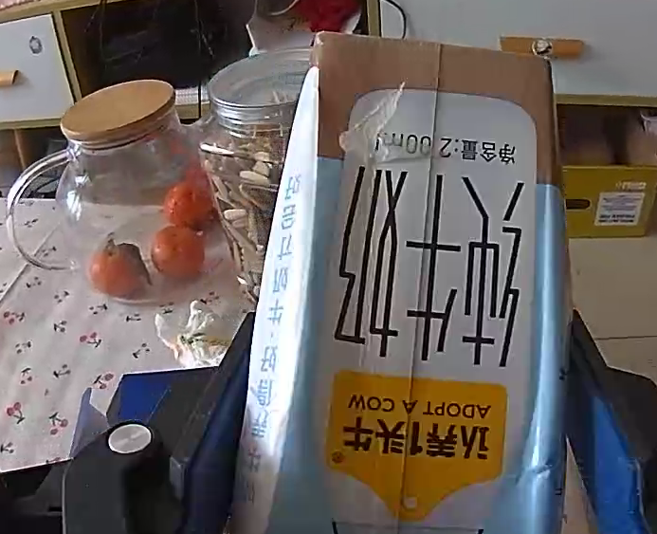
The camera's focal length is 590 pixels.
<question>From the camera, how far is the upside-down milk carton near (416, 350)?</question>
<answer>0.090 m or so.</answer>
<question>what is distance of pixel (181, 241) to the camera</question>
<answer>That's 0.409 m.</answer>
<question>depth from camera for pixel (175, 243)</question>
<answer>Maybe 0.406 m.</answer>
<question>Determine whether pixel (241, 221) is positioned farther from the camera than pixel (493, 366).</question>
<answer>Yes</answer>
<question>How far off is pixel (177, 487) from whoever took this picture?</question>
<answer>0.076 m from the camera.</answer>
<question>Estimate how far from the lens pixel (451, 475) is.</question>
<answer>That's 0.085 m.</answer>
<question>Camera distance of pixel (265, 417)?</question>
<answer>Somewhere near 0.089 m.</answer>
